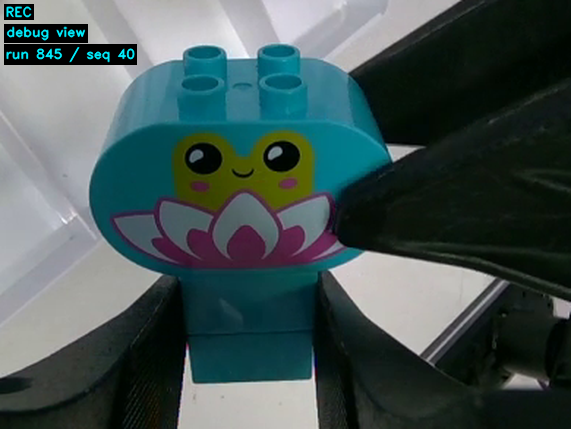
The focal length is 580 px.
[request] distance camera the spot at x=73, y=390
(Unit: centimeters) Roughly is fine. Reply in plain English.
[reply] Maybe 7 cm.
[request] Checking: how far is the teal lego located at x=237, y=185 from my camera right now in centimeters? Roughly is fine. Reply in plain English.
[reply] Looks like 11 cm.
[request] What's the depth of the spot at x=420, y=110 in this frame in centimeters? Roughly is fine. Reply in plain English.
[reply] Roughly 14 cm.
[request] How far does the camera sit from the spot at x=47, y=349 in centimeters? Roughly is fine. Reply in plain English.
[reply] It's about 31 cm away.
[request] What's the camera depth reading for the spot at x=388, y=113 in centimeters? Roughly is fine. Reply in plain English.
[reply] Depth: 14 cm.
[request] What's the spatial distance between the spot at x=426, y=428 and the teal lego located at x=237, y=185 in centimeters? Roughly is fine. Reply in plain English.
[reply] Looks like 7 cm.
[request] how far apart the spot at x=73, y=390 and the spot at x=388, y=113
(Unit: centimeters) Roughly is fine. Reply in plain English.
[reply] Roughly 10 cm in a straight line.
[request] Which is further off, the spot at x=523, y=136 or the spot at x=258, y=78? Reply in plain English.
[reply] The spot at x=258, y=78.
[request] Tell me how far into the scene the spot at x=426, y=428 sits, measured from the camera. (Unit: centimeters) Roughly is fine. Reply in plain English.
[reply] The camera is 5 cm from the spot at x=426, y=428.
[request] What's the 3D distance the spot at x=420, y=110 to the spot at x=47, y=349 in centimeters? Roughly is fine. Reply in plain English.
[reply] Just about 25 cm.
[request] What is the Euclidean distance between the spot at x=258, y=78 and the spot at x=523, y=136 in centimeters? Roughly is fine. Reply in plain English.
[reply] The distance is about 5 cm.
